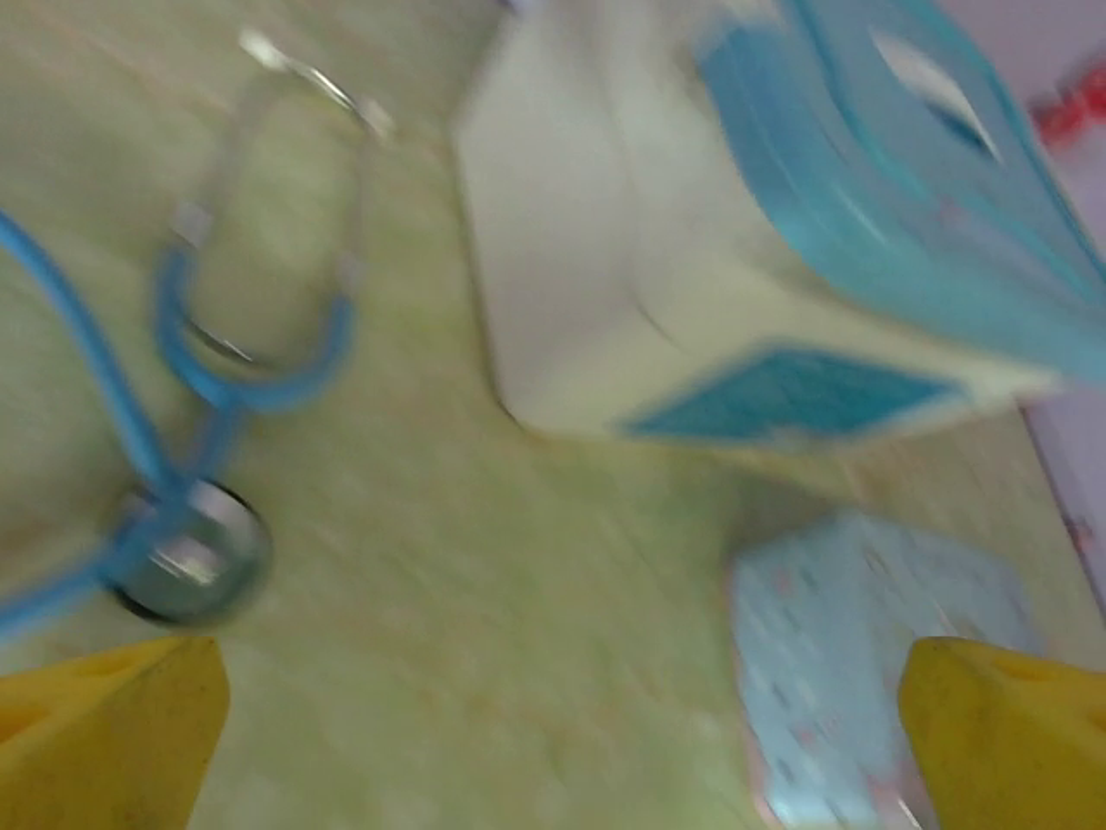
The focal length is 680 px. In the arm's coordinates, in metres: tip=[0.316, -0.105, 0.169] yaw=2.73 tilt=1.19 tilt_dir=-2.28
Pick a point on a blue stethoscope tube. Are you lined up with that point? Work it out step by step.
Blue stethoscope tube: at (170, 483)
Where the gripper would land if it went straight down: (253, 740)
Gap right in the image ~ -0.046 m
Gap up in the image ~ 0.066 m
Image right, in the arm's axes = (cos(yaw), sin(yaw)) = (cos(2.73), sin(2.73)) = (-0.916, 0.400)
Image up, in the arm's axes = (-sin(yaw), cos(yaw)) = (-0.400, -0.916)
Move = gap right * image right + gap up * image up = -0.046 * (-0.916, 0.400) + 0.066 * (-0.400, -0.916) = (0.016, -0.079) m
New position = tip + move = (0.316, -0.105) + (0.016, -0.079) = (0.332, -0.184) m
Distance to move = sqrt(0.016**2 + (-0.079)**2) = 0.081 m
Lined up (within 0.02 m)? 0.081 >= 0.02, so no
